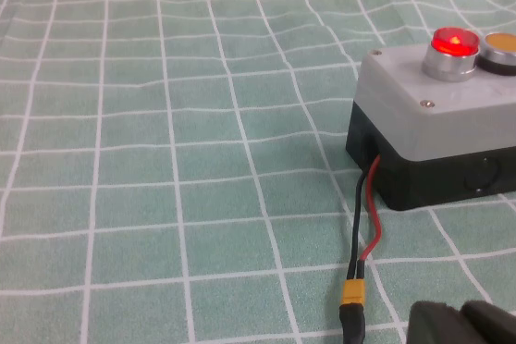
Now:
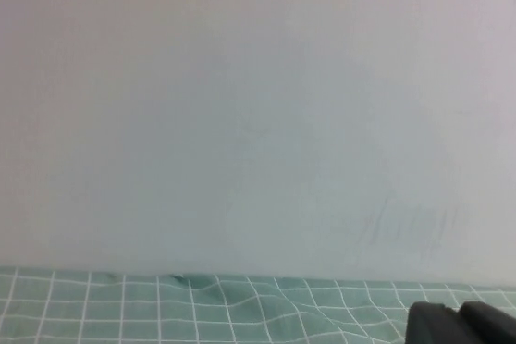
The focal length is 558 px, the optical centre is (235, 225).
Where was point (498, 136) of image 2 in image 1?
out of view
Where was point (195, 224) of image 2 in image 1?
out of view
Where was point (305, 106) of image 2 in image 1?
out of view
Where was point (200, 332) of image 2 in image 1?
out of view
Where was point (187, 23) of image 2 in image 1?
out of view
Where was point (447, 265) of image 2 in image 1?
out of view
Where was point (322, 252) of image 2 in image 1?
out of view
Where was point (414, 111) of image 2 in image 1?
out of view
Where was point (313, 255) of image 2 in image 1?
out of view
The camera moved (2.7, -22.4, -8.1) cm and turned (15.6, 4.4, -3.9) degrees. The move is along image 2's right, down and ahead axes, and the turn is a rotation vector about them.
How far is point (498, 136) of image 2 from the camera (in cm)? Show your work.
Match in image 1: out of view, so can't triangulate
Depth ≈ 76.2 cm
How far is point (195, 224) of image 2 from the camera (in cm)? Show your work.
Match in image 1: out of view, so can't triangulate
Depth ≈ 77.1 cm
